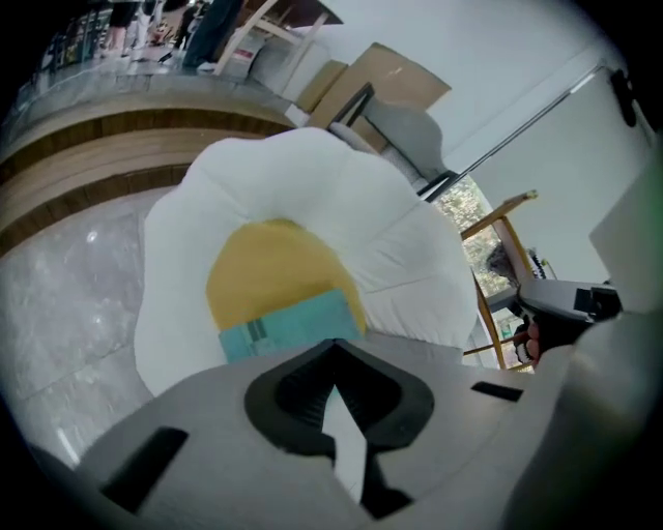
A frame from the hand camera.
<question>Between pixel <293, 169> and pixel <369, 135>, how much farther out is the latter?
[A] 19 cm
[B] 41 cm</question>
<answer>[B] 41 cm</answer>
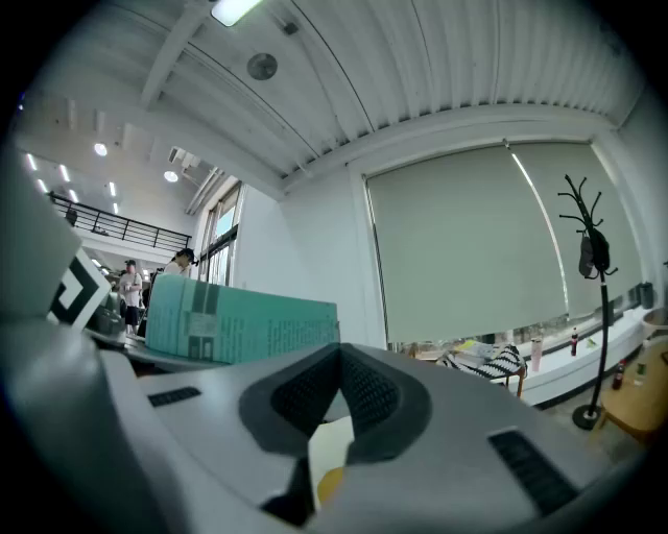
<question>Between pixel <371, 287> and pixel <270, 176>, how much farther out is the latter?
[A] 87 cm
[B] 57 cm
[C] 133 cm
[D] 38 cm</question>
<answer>[B] 57 cm</answer>
